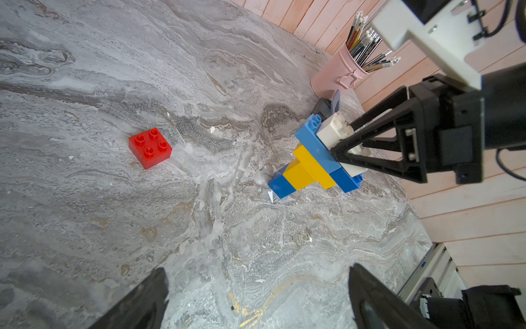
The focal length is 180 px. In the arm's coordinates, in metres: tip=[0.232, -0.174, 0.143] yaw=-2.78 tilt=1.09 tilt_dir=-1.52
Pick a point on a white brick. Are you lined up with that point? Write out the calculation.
White brick: at (330, 133)
Spot straight below the gripper: (194, 279)
Offset right in the picture ≈ 0.086 m
Offset up in the picture ≈ 0.123 m
Picture right, in the arm's axes = (cos(yaw), sin(yaw)) = (cos(-2.78), sin(-2.78)) = (-0.935, -0.354)
Picture up, in the arm's axes = (-sin(yaw), cos(yaw)) = (0.354, -0.935)
Move = offset right × picture right + offset up × picture up = 0.086 × (-0.935, -0.354) + 0.123 × (0.354, -0.935) = (-0.037, -0.145) m
Target = tip + move = (0.232, -0.174) + (-0.037, -0.145) = (0.195, -0.319) m
Length of the move = √((-0.037)² + (-0.145)²) = 0.150 m
Lined up (within 0.02 m)? 0.150 ≥ 0.02, so no
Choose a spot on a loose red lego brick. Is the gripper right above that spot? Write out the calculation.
Loose red lego brick: at (149, 147)
Spot straight below the gripper: (194, 279)
Offset right in the picture ≈ -0.074 m
Offset up in the picture ≈ 0.115 m
Picture right, in the arm's axes = (cos(yaw), sin(yaw)) = (cos(-2.78), sin(-2.78)) = (-0.935, -0.354)
Picture up, in the arm's axes = (-sin(yaw), cos(yaw)) = (0.354, -0.935)
Move = offset right × picture right + offset up × picture up = -0.074 × (-0.935, -0.354) + 0.115 × (0.354, -0.935) = (0.110, -0.081) m
Target = tip + move = (0.232, -0.174) + (0.110, -0.081) = (0.342, -0.255) m
Length of the move = √(0.110² + (-0.081)²) = 0.137 m
Lined up (within 0.02 m)? 0.137 ≥ 0.02, so no
